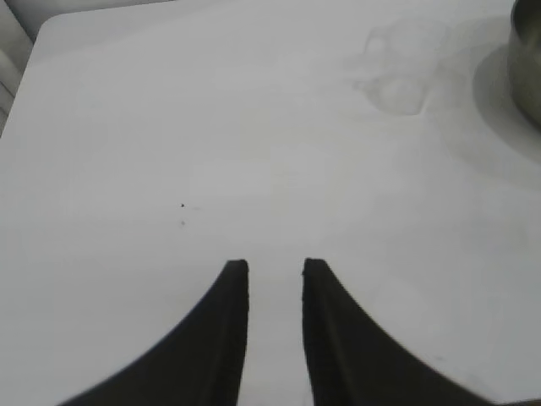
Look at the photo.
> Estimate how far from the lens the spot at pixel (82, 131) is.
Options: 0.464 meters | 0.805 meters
0.464 meters
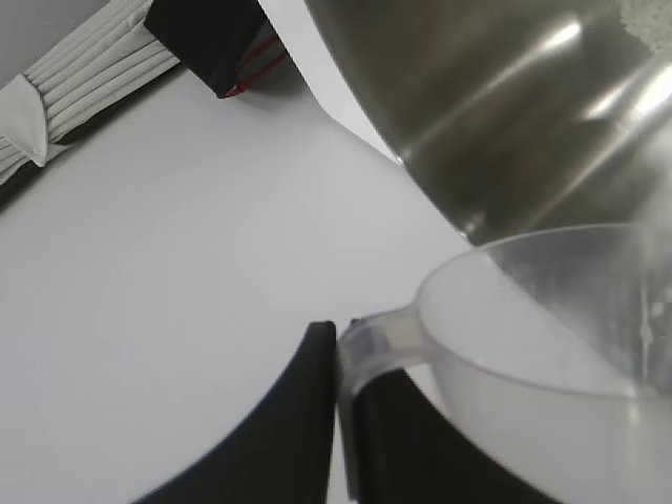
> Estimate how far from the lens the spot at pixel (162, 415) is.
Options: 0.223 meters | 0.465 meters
0.465 meters
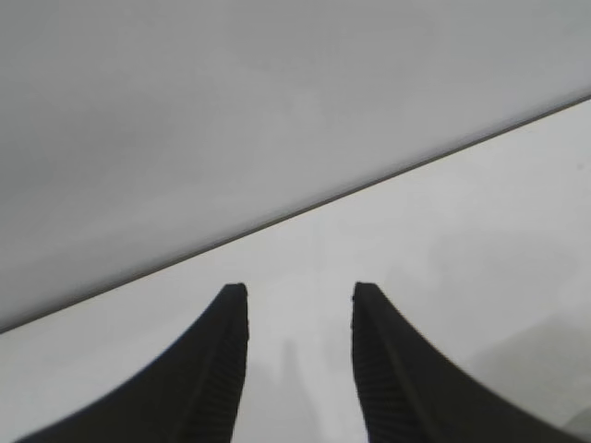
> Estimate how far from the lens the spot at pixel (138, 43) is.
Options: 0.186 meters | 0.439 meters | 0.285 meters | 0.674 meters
0.186 meters
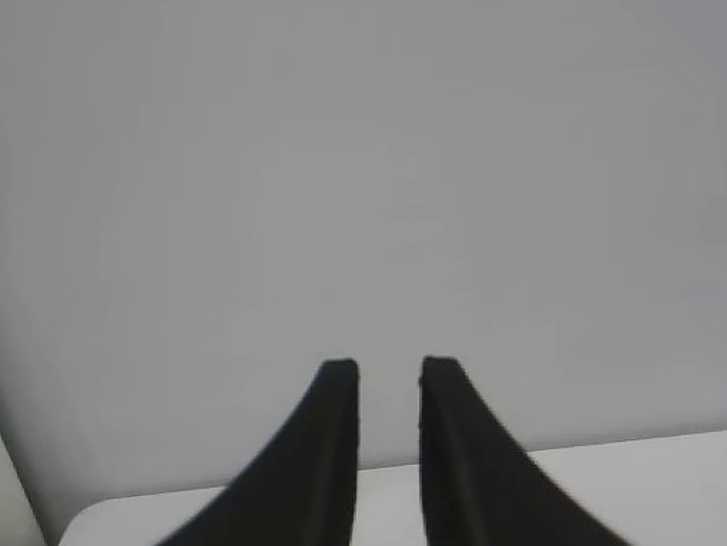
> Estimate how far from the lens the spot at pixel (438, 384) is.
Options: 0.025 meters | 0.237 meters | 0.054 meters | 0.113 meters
0.113 meters
